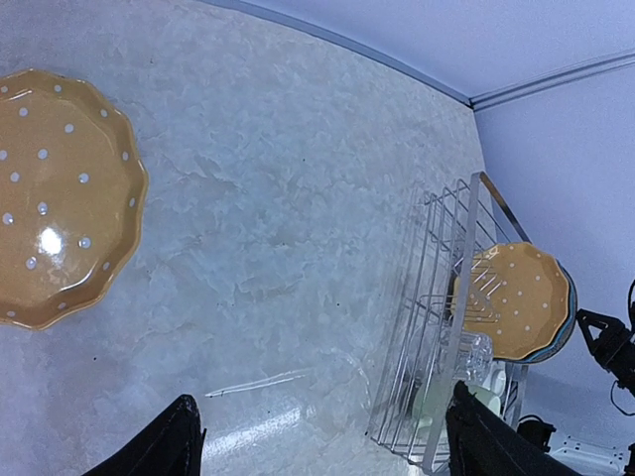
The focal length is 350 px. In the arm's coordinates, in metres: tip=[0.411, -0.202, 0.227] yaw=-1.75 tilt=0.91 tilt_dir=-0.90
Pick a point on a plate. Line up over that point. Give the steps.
Plate: pixel (73, 178)
Where the gripper would land: (149, 340)
Offset right in the picture ≈ -0.074 m
Offset up in the picture ≈ 0.122 m
Picture right, in the arm's axes = (cos(yaw), sin(yaw)) = (cos(-1.75), sin(-1.75)) = (-0.178, -0.984)
Picture up, in the arm's axes = (-sin(yaw), cos(yaw)) = (0.984, -0.178)
Move = offset right × picture right + offset up × picture up = -0.074 × (-0.178, -0.984) + 0.122 × (0.984, -0.178) = (0.133, 0.051) m
Goal = tip + move = (0.411, -0.202) + (0.133, 0.051) = (0.544, -0.151) m
Distance to move = √(0.133² + 0.051²) = 0.142 m
Already lined up (within 0.02 m)? 0.142 ≥ 0.02, so no
